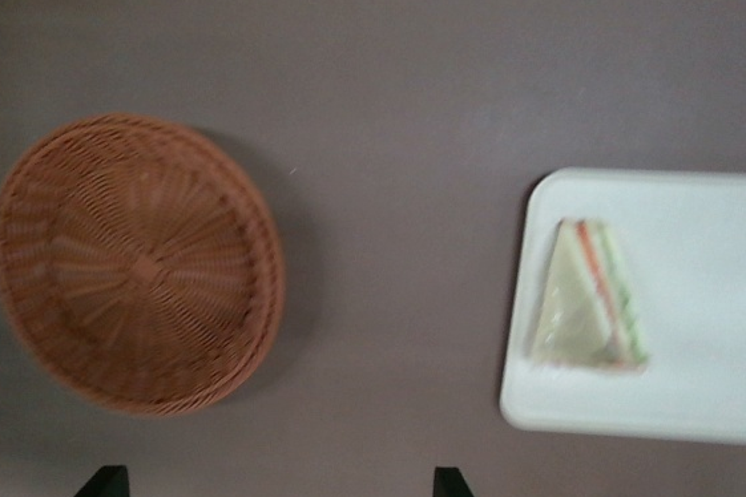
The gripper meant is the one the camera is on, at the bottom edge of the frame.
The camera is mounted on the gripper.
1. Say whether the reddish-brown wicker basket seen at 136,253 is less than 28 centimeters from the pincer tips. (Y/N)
N.
